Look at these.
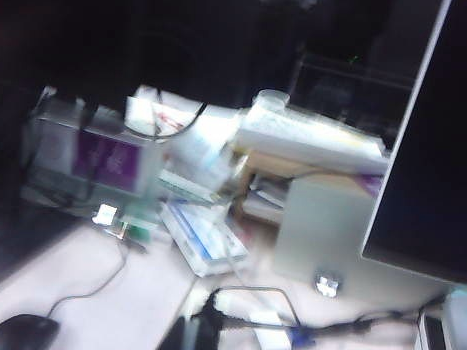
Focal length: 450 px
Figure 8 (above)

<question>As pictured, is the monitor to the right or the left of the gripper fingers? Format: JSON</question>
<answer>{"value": "right"}</answer>
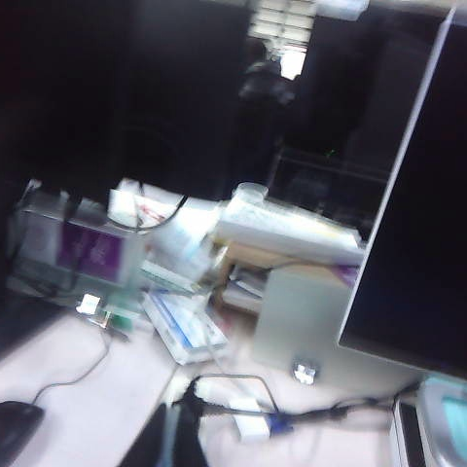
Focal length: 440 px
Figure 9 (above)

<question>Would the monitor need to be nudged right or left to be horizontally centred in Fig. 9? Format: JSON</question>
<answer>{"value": "left"}</answer>
